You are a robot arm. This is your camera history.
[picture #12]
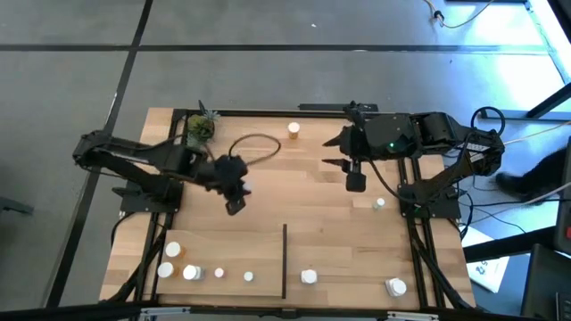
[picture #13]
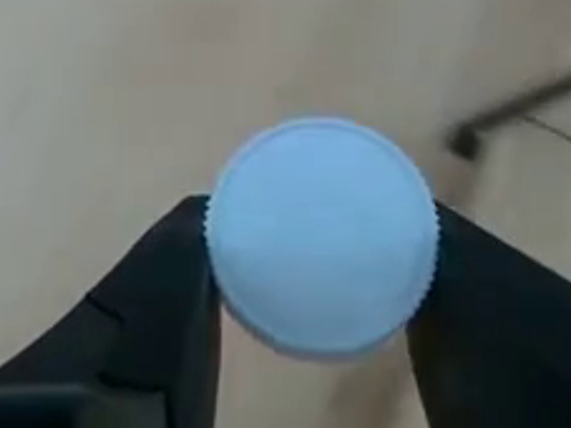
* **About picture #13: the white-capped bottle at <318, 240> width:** 0.026 m
